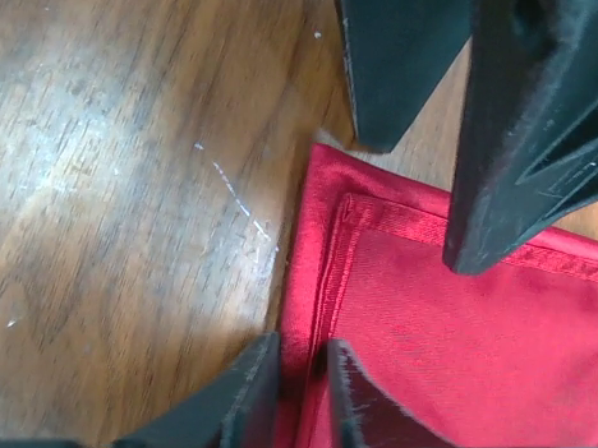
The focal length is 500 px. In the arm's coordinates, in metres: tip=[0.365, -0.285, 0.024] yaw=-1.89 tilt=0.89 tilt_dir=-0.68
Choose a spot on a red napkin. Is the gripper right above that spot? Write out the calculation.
Red napkin: pixel (582, 342)
Going straight down, the gripper lands at: (296, 346)
Offset right in the image ~ 0.130 m
Offset up in the image ~ -0.009 m
Image right, in the arm's axes = (cos(yaw), sin(yaw)) = (cos(-1.89), sin(-1.89)) = (-0.314, -0.949)
Image up, in the arm's axes = (-sin(yaw), cos(yaw)) = (0.949, -0.314)
Move = offset right * image right + offset up * image up = 0.130 * (-0.314, -0.949) + (-0.009) * (0.949, -0.314) = (-0.049, -0.121) m
Target = tip + move = (0.365, -0.285) + (-0.049, -0.121) = (0.316, -0.406) m
Distance to move = sqrt((-0.049)**2 + (-0.121)**2) = 0.131 m
Lined up (within 0.02 m)? 0.131 >= 0.02, so no
